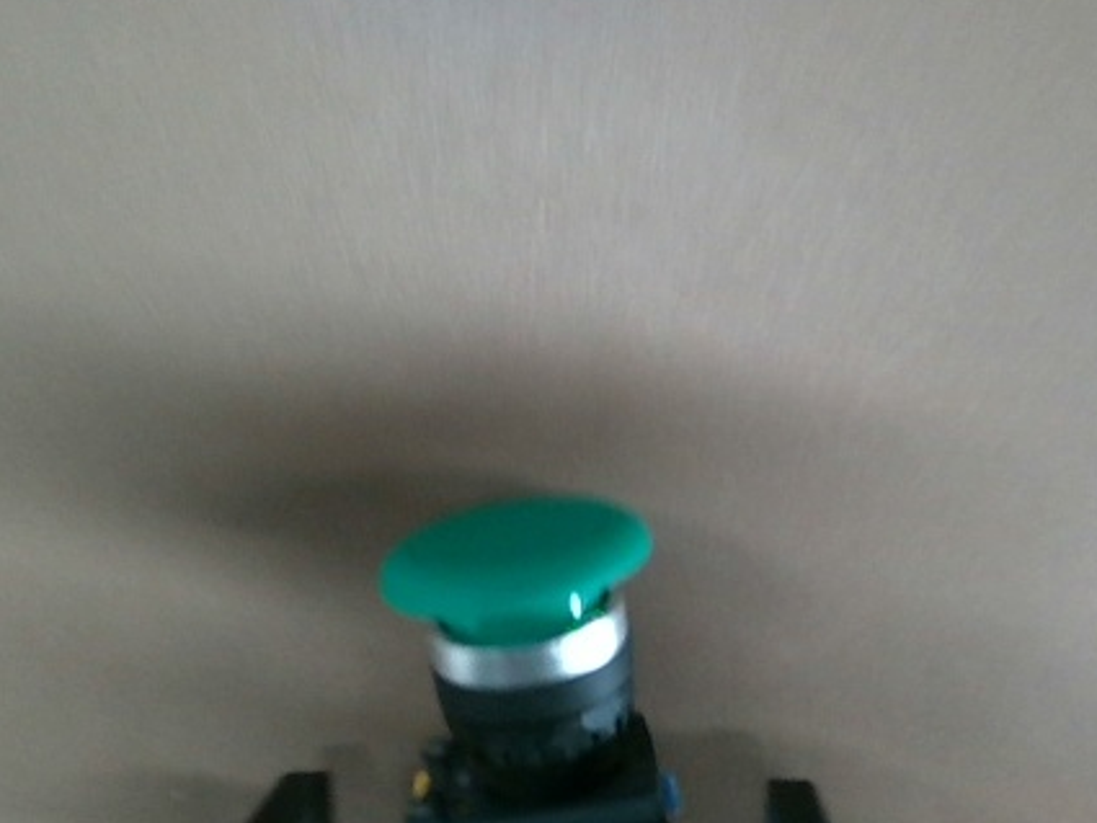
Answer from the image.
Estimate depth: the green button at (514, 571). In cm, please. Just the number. 14.0
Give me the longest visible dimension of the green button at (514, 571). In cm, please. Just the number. 3.6
